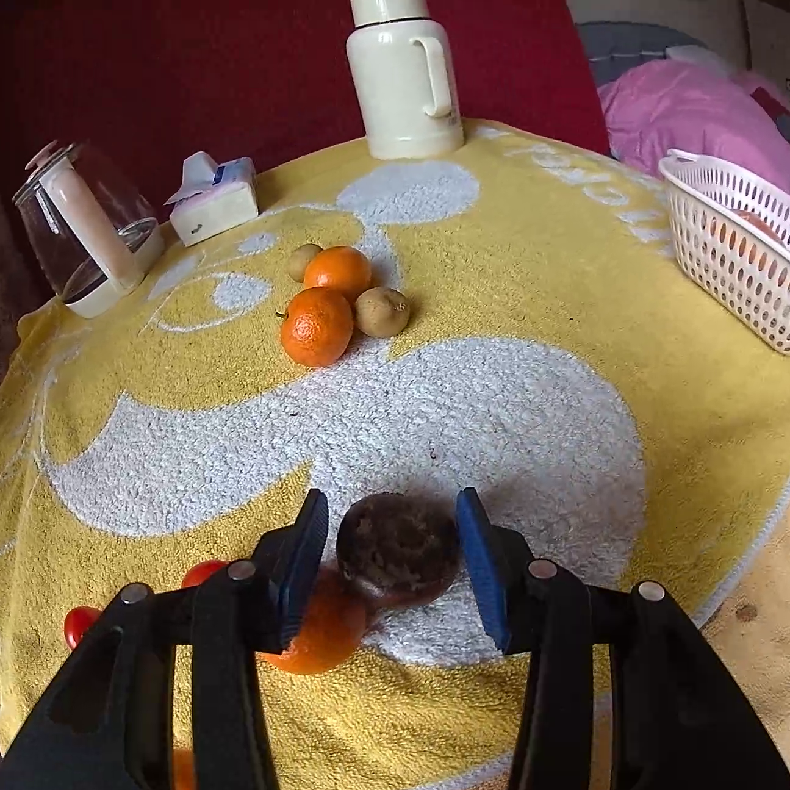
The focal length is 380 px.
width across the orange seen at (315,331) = 3.3 cm
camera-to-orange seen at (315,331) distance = 17.0 cm
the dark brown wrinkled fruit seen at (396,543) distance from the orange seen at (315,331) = 10.7 cm
